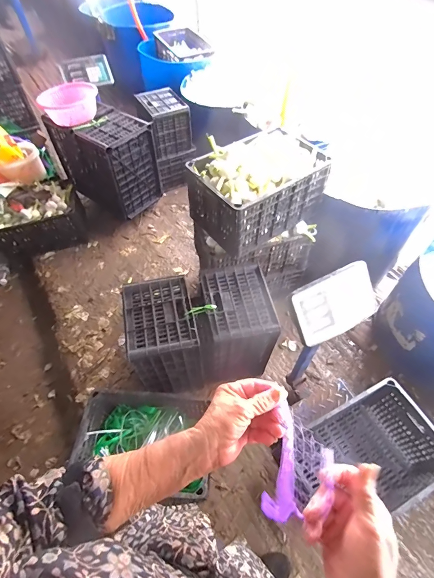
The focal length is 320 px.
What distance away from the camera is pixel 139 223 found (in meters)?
1.890

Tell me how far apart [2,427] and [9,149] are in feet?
4.465

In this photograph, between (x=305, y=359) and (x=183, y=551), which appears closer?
(x=183, y=551)

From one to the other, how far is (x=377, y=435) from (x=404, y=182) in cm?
119.2

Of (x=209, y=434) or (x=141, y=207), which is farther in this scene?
(x=141, y=207)

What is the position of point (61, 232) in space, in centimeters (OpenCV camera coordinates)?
(-84.2, -30.3, 174.7)

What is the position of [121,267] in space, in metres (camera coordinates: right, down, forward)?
(-0.509, -0.116, 1.715)

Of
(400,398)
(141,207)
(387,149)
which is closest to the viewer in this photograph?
(400,398)

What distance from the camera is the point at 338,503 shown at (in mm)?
338

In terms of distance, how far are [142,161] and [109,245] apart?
48.6 centimetres

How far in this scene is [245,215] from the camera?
1.014 m

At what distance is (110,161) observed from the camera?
1520mm

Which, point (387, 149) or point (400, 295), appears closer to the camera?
point (400, 295)

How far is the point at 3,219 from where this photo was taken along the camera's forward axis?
158.7cm

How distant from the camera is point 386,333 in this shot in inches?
58.50

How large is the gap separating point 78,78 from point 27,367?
5.001ft

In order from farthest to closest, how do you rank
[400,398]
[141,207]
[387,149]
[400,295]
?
[141,207]
[387,149]
[400,295]
[400,398]

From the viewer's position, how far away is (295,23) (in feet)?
7.077

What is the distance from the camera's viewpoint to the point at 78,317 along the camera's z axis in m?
1.523

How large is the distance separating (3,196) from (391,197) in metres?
1.945

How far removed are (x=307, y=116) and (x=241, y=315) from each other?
1.053 meters

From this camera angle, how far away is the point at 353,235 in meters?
1.278

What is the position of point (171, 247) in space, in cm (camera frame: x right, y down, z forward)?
(-25.6, -23.2, 181.3)
